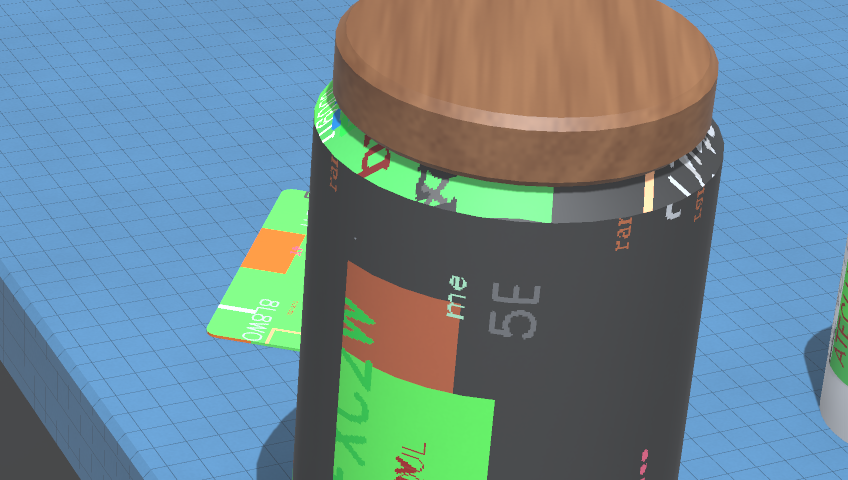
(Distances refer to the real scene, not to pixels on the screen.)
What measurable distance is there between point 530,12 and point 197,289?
7.32 inches

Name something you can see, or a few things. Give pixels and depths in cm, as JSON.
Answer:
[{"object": "jar", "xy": [506, 241], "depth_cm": 51.9}]

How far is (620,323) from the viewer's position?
534mm

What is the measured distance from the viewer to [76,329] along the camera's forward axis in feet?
2.260

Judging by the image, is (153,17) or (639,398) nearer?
(639,398)

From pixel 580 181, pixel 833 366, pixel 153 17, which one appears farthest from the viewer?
pixel 153 17

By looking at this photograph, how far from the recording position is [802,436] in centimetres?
66.9

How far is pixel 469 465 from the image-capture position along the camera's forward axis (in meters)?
0.544

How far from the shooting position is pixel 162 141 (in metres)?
0.787

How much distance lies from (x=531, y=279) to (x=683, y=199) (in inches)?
1.38

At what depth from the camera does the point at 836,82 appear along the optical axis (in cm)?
86.0

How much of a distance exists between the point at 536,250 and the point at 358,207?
0.038m

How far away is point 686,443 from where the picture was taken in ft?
2.173

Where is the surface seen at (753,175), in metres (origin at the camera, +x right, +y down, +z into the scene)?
(0.098, -0.019, 0.796)

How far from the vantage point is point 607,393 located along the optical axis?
54.1cm

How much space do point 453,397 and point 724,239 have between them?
237 millimetres

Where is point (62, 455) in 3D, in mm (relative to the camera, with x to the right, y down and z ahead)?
(-145, 86, 1075)
